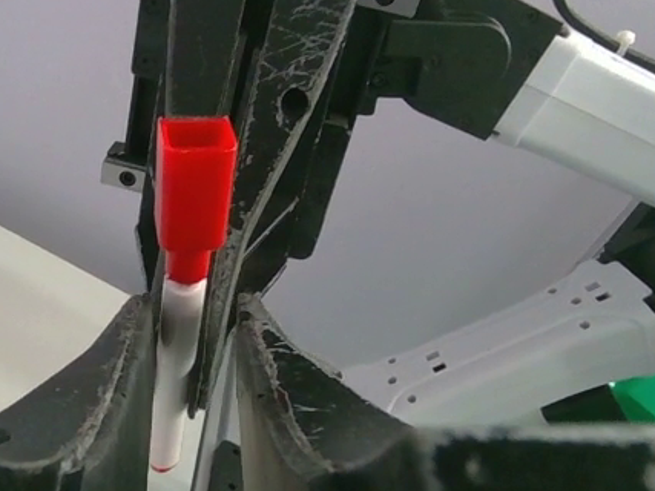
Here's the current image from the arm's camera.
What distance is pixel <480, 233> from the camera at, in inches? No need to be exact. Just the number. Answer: 29
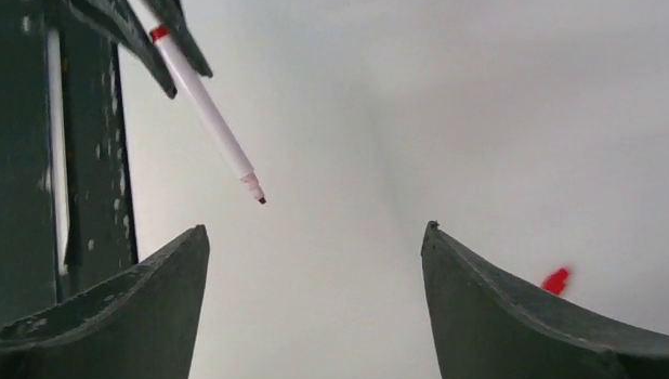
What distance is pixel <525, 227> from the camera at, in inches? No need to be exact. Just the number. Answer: 16
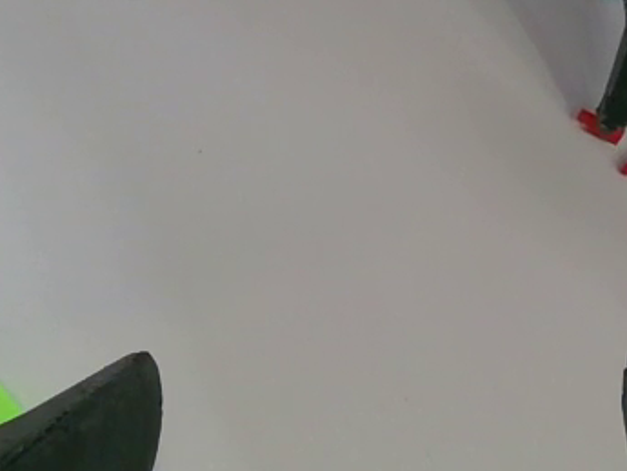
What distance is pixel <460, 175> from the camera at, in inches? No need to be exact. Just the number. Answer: 20
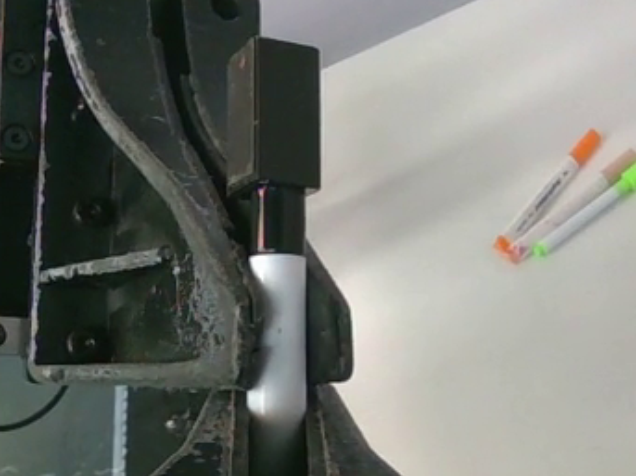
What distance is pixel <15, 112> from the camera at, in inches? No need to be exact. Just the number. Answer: 7
